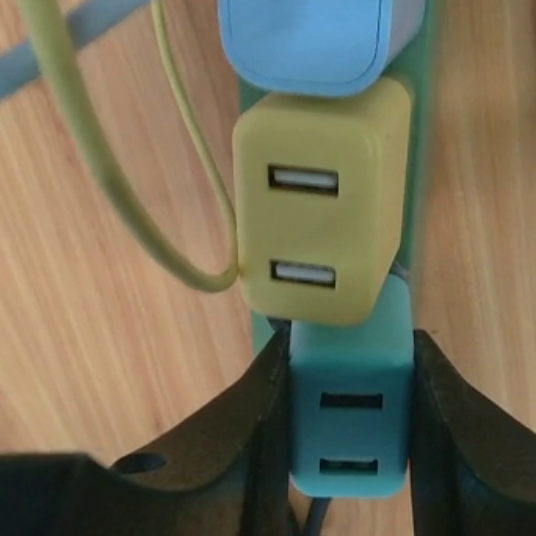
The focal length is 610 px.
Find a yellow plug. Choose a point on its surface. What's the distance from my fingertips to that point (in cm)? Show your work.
Where the fingertips would meet: pixel (357, 353), depth ~ 14.9 cm
Yellow plug: pixel (322, 163), depth ~ 10.0 cm
Ahead = object depth - fingertip depth = 10.0 - 14.9 = -4.9 cm
Right of the fingertips ~ -0.5 cm
Down from the fingertips ~ -3.8 cm
Distance = sqrt(ahead**2 + right**2 + down**2) = sqrt((-4.9)**2 + (-0.5)**2 + (-3.8)**2) = 6.2 cm
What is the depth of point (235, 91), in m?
0.192
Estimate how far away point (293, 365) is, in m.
0.118
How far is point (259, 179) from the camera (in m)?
0.103
